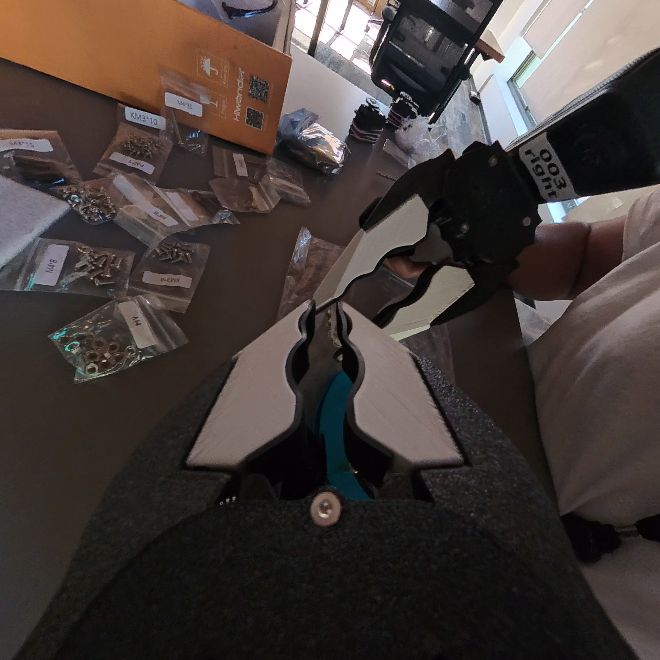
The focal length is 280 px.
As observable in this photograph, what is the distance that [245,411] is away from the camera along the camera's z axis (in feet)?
0.248

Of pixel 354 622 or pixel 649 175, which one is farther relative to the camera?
pixel 649 175

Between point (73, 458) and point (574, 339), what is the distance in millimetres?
403

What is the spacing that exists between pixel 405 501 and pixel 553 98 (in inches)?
166.72

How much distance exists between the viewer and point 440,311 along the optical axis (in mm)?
180

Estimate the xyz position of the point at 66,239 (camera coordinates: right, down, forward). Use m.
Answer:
(-0.173, -0.059, 0.181)

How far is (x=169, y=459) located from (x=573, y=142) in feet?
0.647

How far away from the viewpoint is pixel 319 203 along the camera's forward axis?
0.993 ft

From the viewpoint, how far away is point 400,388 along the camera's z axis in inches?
3.27

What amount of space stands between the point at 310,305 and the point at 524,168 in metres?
0.160

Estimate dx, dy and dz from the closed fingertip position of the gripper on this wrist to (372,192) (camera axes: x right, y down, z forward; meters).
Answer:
(0.055, -0.163, 0.204)

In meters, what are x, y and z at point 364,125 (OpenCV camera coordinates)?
(0.049, -0.287, 0.388)

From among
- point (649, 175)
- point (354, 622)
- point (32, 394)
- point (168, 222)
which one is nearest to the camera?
point (354, 622)

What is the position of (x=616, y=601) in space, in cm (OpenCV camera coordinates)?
(20.0, 19.0, 19.4)

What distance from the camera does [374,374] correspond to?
8.8 centimetres

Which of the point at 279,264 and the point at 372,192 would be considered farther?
the point at 372,192

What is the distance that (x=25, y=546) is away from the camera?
0.117 metres

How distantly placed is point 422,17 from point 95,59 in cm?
208.6

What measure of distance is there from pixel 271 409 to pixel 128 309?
0.464 feet

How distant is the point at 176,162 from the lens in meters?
0.248

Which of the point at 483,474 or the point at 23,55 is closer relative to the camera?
the point at 483,474

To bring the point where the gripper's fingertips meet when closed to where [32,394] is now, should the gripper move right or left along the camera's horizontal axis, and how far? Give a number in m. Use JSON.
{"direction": "left", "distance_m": 0.151}

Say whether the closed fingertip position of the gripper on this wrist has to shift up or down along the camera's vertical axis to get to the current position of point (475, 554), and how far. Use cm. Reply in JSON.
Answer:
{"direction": "down", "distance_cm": 5.2}

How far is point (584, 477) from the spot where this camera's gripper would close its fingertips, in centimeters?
26.8

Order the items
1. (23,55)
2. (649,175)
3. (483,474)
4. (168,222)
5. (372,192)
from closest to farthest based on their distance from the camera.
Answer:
(483,474), (649,175), (168,222), (23,55), (372,192)

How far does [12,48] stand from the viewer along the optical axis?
0.722 feet

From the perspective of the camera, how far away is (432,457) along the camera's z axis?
65 mm
